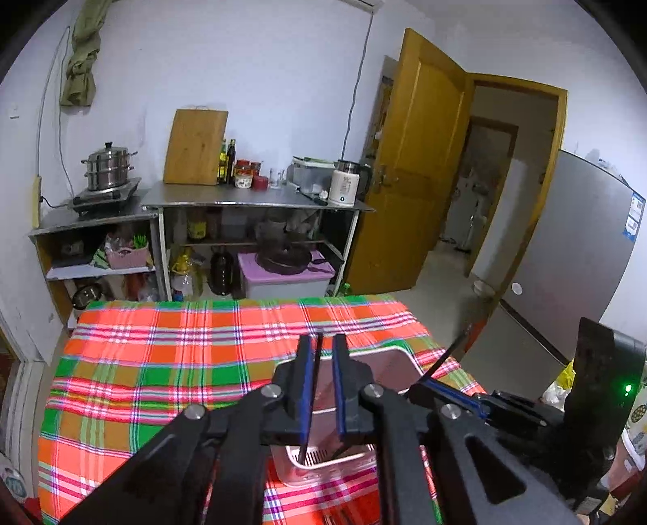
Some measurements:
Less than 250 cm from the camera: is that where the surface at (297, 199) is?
yes
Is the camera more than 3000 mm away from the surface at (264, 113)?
no
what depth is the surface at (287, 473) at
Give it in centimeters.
18.3 cm
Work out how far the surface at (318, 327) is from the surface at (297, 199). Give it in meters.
0.920 m
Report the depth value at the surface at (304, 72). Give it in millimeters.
1221 mm
